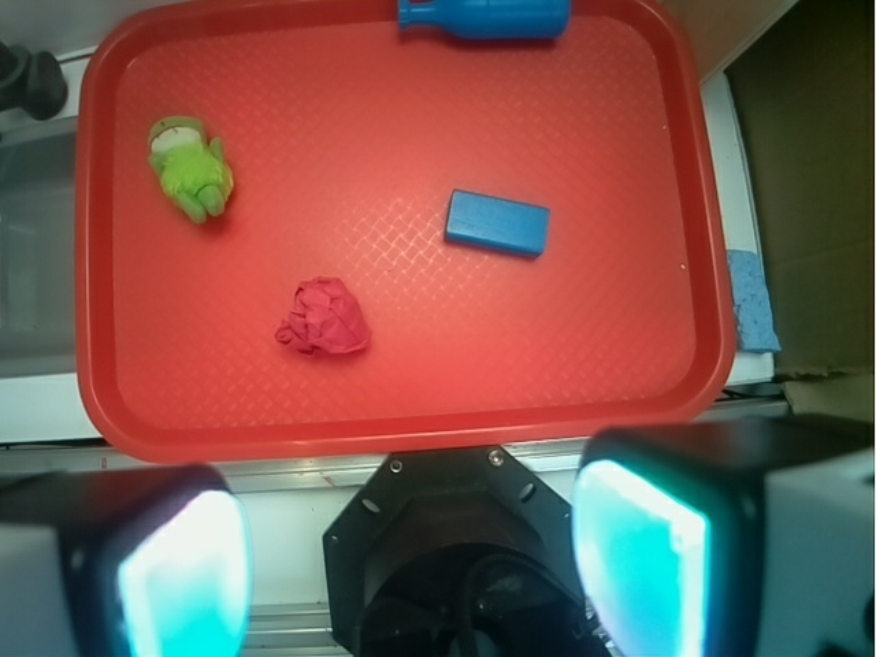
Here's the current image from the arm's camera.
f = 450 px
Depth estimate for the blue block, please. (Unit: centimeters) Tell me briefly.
Approximately 26.9 cm.
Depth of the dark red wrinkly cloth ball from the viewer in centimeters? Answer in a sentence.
It's roughly 23.8 cm from the lens.
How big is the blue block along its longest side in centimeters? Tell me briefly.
Estimated 6.0 cm.
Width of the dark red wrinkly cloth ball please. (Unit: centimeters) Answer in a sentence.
I'd put it at 4.1 cm.
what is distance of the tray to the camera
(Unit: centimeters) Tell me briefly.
26.7 cm.
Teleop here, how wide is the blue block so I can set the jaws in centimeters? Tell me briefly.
Maybe 3.1 cm.
